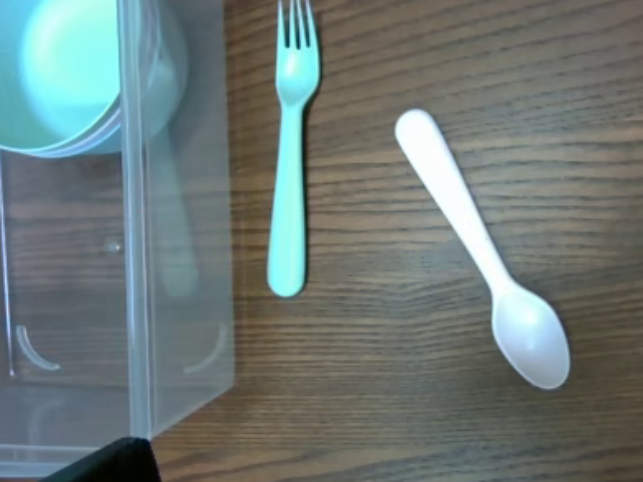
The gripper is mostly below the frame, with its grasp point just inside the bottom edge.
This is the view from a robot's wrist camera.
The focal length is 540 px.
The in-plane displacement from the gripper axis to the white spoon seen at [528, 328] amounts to 0.063 metres to the right and 0.065 metres down.
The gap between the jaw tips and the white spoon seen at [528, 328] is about 0.185 metres.
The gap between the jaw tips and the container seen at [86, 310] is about 0.307 metres.
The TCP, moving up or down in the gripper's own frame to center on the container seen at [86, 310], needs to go 0.086 metres down.
